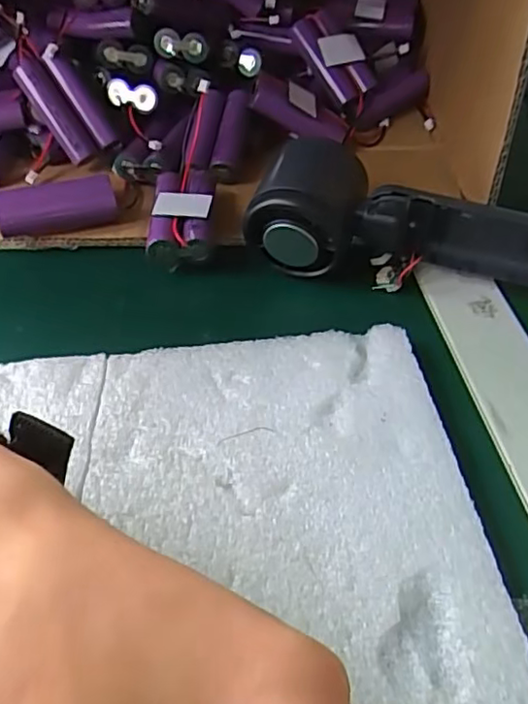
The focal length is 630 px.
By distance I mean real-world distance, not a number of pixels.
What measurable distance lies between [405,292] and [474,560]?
16.2 cm

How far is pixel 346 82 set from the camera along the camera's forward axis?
43.7cm

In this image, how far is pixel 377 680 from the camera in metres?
0.196

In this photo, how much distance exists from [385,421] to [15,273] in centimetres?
24.1

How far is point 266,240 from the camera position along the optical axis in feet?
1.072

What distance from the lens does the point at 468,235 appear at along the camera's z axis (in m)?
0.330

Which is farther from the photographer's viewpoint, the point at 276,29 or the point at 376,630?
the point at 276,29

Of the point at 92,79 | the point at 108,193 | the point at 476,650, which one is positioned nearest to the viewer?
the point at 476,650

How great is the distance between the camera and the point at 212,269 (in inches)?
13.81

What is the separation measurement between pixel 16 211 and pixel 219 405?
0.181 metres

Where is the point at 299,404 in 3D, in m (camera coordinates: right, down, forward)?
(0.015, 0.022, 0.269)

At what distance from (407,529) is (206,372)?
111 mm

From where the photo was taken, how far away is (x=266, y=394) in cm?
27.4

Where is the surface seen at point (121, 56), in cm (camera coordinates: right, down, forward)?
(-9.4, -19.6, 41.7)

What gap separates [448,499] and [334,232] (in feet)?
0.477

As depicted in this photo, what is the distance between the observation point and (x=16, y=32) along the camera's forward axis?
1.346ft

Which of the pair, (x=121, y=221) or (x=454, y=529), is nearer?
(x=454, y=529)

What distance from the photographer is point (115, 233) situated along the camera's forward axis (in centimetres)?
36.5

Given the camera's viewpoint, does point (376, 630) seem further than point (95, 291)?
No

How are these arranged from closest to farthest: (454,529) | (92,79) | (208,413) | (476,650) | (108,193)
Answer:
(476,650), (454,529), (208,413), (108,193), (92,79)

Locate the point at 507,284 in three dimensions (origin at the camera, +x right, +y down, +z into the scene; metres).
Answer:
(0.129, -0.036, 0.332)

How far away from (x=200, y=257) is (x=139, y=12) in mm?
194

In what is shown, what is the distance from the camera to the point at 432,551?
0.221 m
